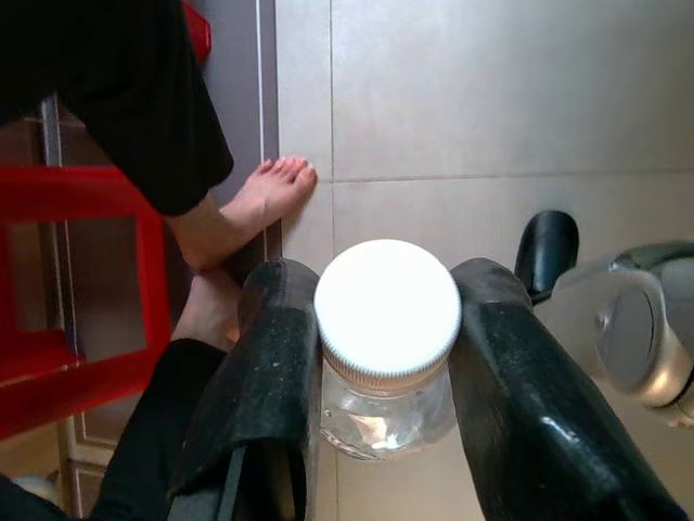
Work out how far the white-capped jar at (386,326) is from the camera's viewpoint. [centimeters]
The camera is 7.9 cm from the white-capped jar at (386,326).

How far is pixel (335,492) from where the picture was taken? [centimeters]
Estimated at 74.3 cm.

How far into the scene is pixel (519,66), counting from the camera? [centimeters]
About 60.4 cm.

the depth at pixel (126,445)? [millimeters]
It's 457 mm away.

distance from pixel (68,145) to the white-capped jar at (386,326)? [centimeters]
Around 89.6 cm, point to point.

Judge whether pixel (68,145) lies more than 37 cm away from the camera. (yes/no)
yes

